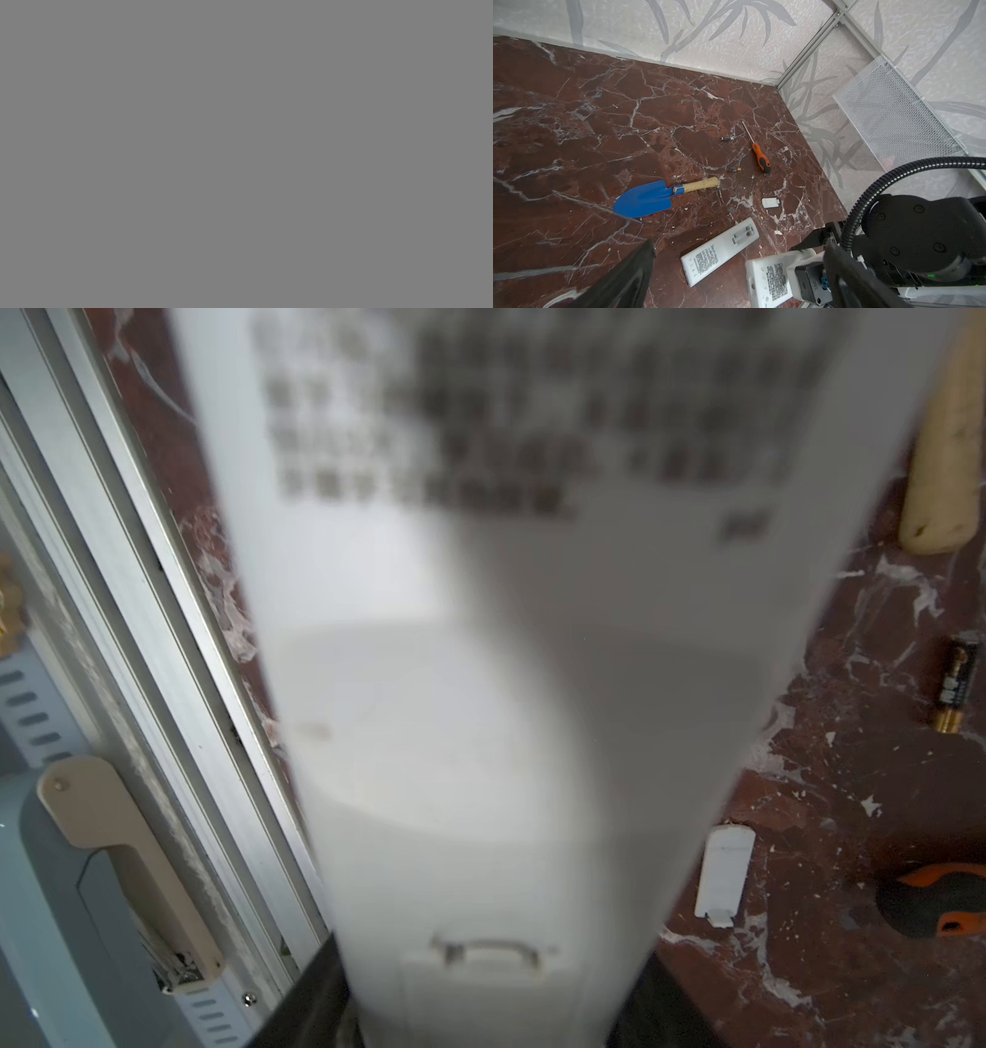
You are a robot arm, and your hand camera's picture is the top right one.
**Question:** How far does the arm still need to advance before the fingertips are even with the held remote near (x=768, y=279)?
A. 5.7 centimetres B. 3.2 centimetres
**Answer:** A

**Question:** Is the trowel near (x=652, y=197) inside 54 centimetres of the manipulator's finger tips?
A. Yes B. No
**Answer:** A

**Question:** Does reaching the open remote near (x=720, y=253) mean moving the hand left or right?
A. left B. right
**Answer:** A

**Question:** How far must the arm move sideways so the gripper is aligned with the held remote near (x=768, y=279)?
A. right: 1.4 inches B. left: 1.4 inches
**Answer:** A

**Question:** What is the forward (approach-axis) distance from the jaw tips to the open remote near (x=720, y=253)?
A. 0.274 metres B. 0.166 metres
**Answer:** B

